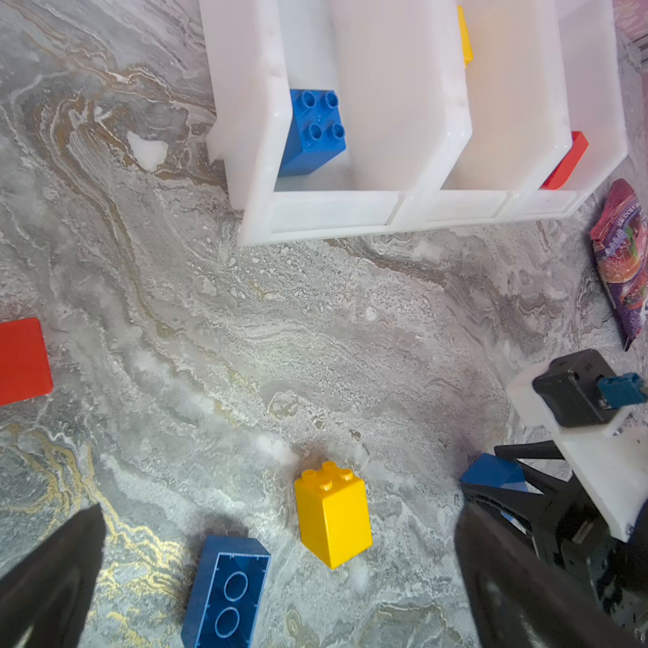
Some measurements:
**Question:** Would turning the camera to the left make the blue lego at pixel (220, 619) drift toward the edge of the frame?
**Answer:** No

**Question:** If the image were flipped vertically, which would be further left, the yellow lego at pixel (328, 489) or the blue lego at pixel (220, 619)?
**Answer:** The blue lego

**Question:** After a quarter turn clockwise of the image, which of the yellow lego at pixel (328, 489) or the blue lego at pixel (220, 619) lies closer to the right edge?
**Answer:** The yellow lego

